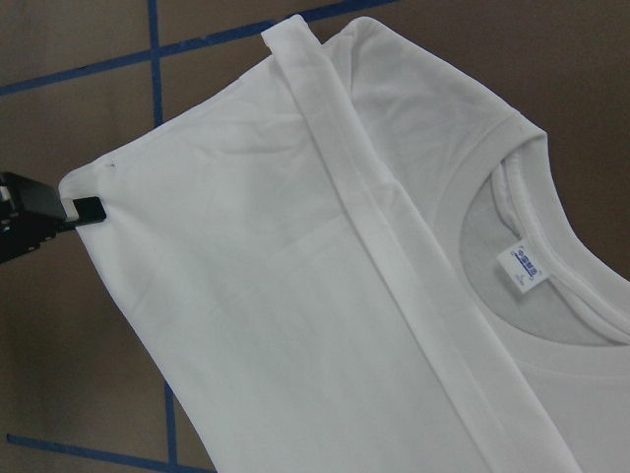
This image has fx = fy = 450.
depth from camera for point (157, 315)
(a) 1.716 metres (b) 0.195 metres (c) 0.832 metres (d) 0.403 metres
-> d
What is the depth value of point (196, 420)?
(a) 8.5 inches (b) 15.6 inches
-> b
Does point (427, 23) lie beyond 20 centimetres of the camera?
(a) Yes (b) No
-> a
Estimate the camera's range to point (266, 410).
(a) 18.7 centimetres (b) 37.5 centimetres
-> b
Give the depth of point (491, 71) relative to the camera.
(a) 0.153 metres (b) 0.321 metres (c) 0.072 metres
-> b
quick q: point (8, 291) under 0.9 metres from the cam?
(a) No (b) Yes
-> b
